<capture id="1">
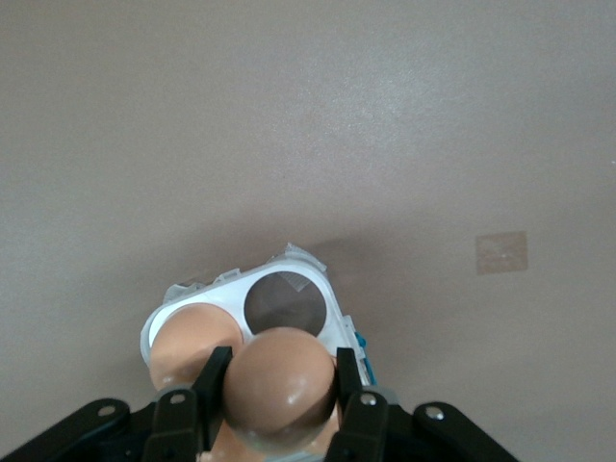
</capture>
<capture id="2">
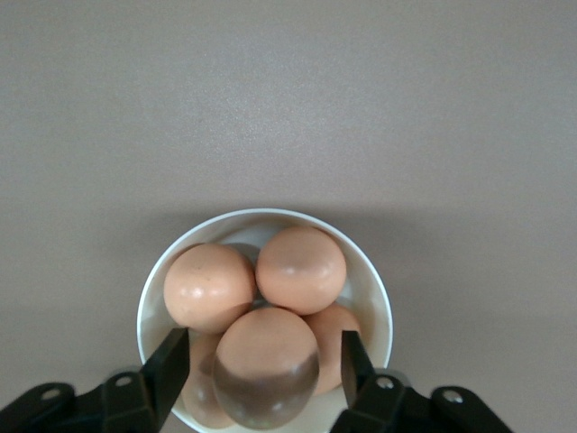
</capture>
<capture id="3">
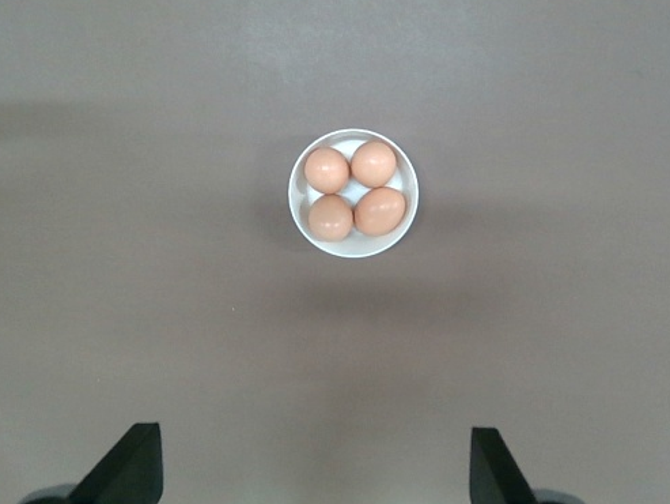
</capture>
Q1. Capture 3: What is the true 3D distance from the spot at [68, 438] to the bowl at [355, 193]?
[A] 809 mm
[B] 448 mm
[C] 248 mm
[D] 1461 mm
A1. [B]

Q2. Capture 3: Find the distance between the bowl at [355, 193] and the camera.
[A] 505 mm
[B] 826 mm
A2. [A]

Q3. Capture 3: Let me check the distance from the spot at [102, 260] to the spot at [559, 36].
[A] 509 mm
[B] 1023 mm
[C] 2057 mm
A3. [A]

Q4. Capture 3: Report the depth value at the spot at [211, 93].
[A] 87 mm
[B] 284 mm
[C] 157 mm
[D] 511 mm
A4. [D]

